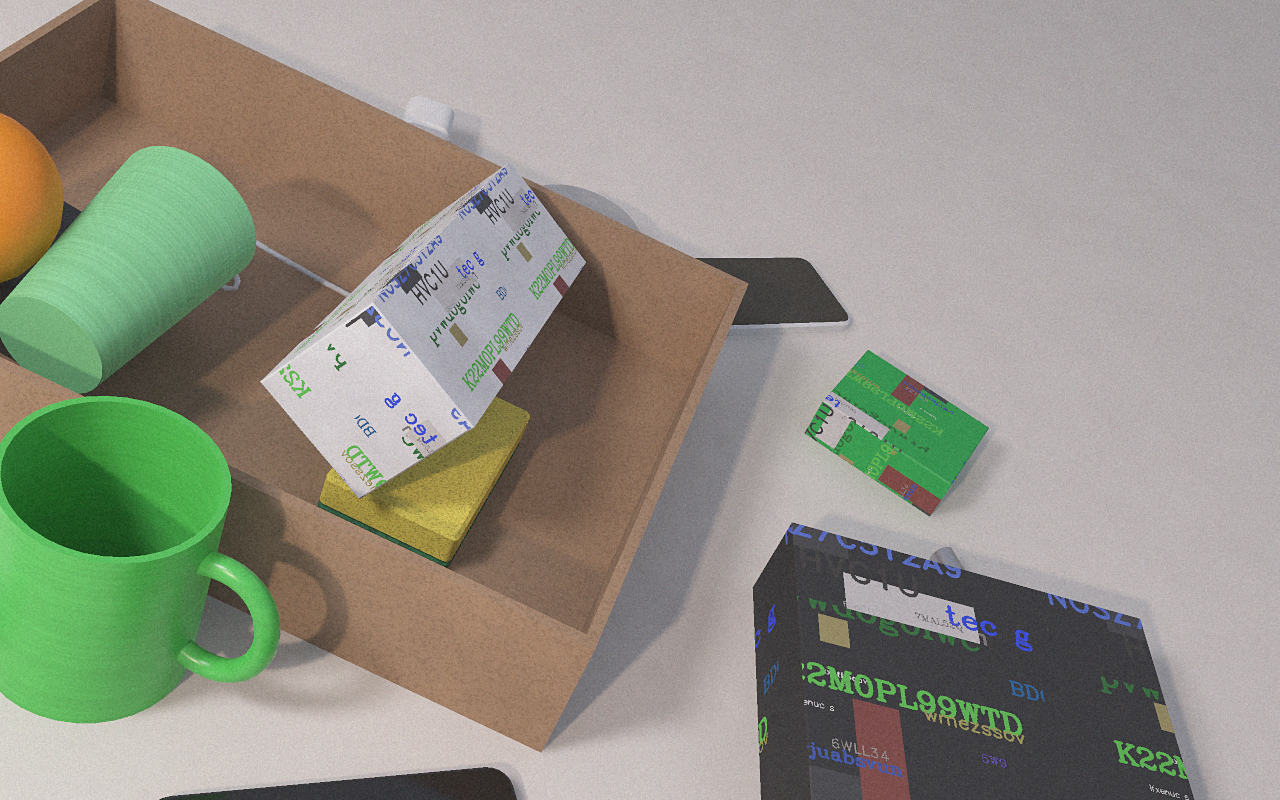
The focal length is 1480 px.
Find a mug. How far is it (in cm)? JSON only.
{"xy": [114, 608], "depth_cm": 54.1}
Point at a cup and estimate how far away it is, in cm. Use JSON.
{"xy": [128, 268], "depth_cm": 65.3}
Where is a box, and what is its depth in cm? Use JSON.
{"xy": [428, 334], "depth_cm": 64.7}
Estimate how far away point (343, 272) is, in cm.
83.8
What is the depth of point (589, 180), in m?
1.003
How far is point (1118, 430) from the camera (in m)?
1.001
